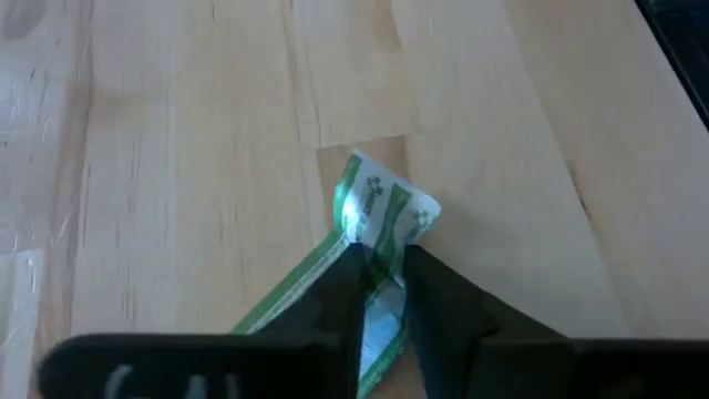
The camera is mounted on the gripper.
Operator: Which of the two, the spot at pixel [209, 53] or the green-and-white strip packet at [377, 211], is further from the camera?
Robot: spot at pixel [209, 53]
Operator: How far into the scene is the spot at pixel [167, 183], counting from the camera? Report lengths in mm. Leave out the unit.
Robot: 113
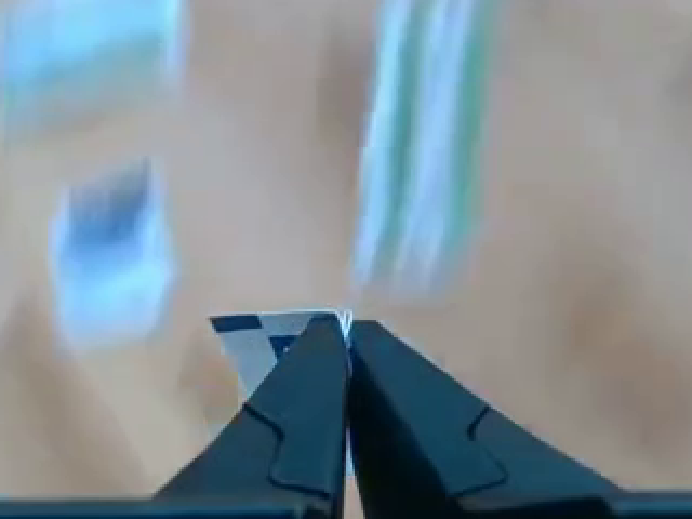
Operator: Which of the two, the spot at pixel [537, 120] or the spot at pixel [9, 303], is further from the camera?
Robot: spot at pixel [9, 303]
Operator: How far into the scene is the spot at pixel [623, 169], counting from the camera? Report lengths in mm. Leave out the unit.
Robot: 210
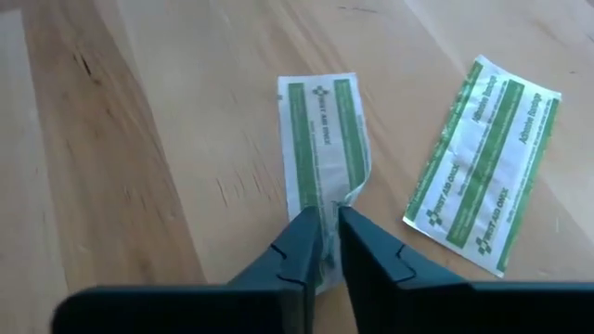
Operator: Which of the two, the spot at pixel [63, 250] or the spot at pixel [72, 50], is further from the camera?
Robot: spot at pixel [72, 50]
Operator: How far into the scene is the narrow green-and-white paper strip packet at [322, 139], counting from the camera? Report lengths in mm. Leave out the unit.
Robot: 97
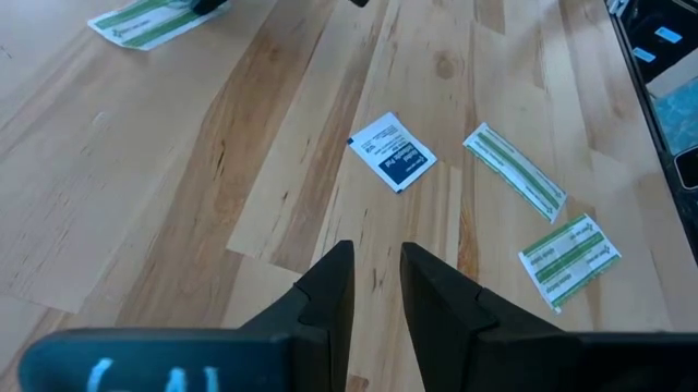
Operator: Which of the two, the spot at pixel [193, 334] or the blue panel at [392, 151], is further from the camera?
Robot: blue panel at [392, 151]
Operator: How far into the scene is the spot at pixel [241, 266], counting from the camera? Report lengths in mm. Leave out the unit.
Robot: 177
